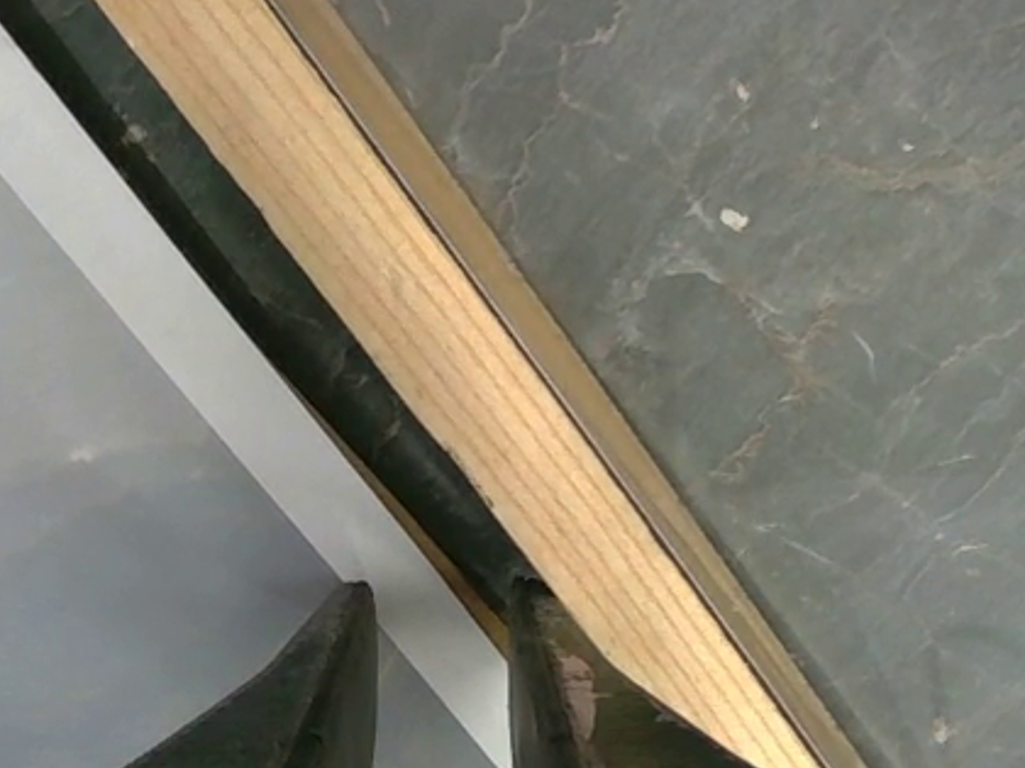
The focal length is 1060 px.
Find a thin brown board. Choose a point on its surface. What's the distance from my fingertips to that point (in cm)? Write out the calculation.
Where the fingertips would meet: pixel (439, 606), depth ~ 14.9 cm
Thin brown board: pixel (440, 310), depth ~ 13.8 cm
Forward = object depth - fingertip depth = 13.8 - 14.9 = -1.1 cm
Right of the fingertips ~ 0.0 cm
Down from the fingertips ~ -4.0 cm
Distance = sqrt(forward**2 + right**2 + down**2) = sqrt((-1.1)**2 + 0.0**2 + (-4.0)**2) = 4.1 cm
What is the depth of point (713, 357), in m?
0.144
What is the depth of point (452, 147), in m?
0.133
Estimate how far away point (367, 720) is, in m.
0.128
